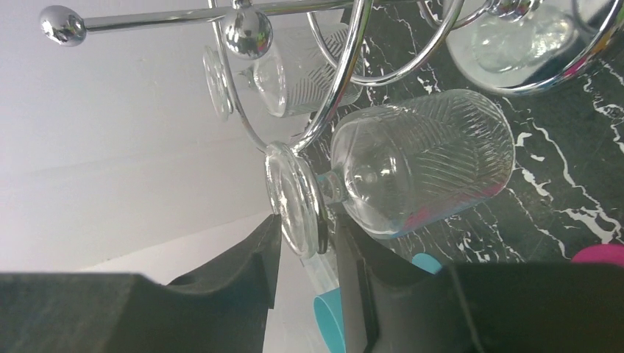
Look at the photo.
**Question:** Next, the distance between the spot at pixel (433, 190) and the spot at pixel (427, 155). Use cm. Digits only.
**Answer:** 1.6

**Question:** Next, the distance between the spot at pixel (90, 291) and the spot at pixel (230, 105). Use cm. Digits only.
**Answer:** 21.1

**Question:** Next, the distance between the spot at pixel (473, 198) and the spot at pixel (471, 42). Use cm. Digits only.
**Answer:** 18.9

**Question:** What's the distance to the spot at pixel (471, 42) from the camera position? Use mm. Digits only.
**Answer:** 280

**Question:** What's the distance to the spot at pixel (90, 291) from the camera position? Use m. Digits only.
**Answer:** 0.032

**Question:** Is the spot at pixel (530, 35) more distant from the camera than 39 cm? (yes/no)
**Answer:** No

